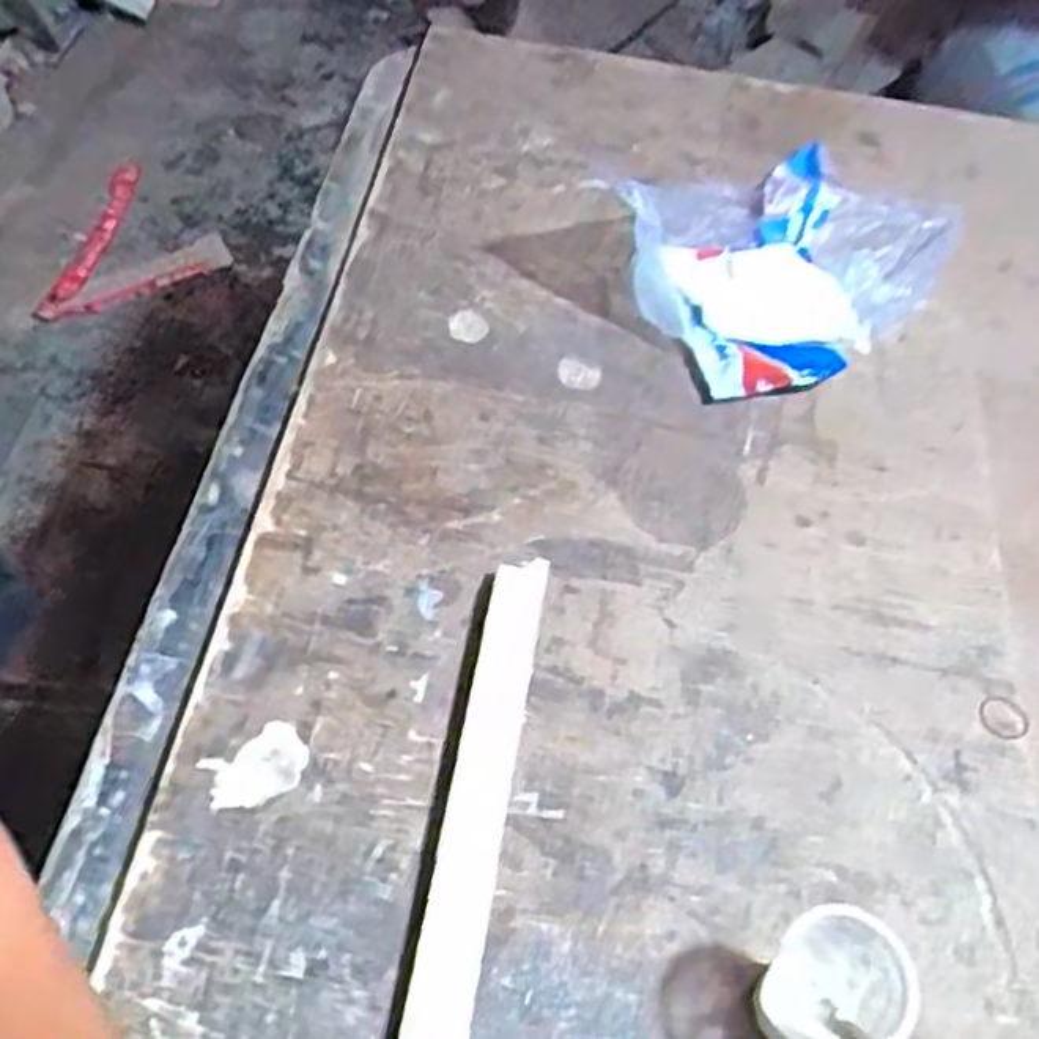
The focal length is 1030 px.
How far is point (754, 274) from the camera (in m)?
0.893
